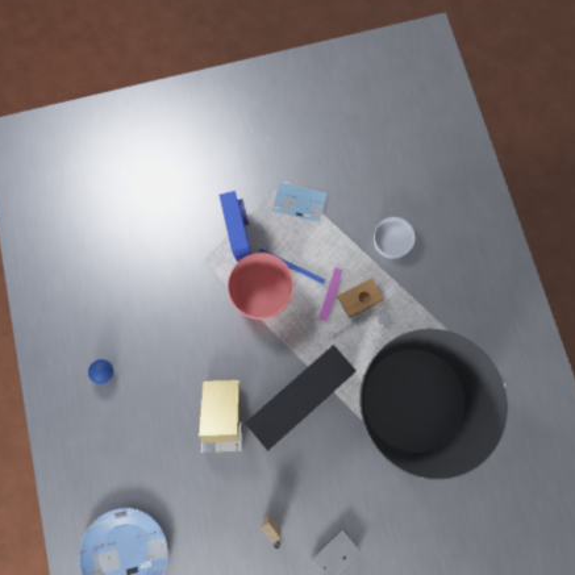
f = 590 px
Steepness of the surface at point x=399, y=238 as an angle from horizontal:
0 deg
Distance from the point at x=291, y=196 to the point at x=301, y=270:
13.3 centimeters
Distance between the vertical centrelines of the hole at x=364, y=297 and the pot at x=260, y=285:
17.0 centimeters
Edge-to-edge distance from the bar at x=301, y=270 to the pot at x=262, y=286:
1.1 centimeters
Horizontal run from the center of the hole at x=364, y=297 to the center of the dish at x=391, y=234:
11.6 centimeters
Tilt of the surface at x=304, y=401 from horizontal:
0 deg
